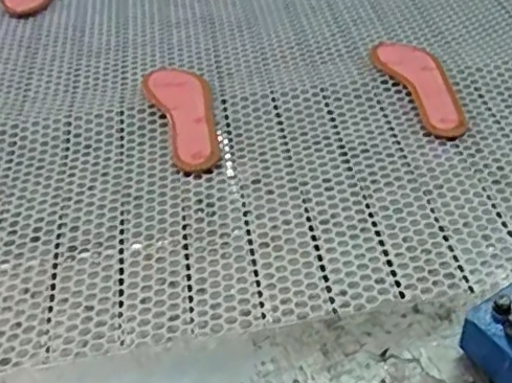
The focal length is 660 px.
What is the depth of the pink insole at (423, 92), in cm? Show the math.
Edges: (383, 42), (459, 137)
Actual size ≈ 15.5 cm
Size in the image = √((459 - 383)² + (137 - 42)²) = 122 px
Distance = focal length × actual size / size in the image = 660 × 15.5 / 122 = 83.9 cm
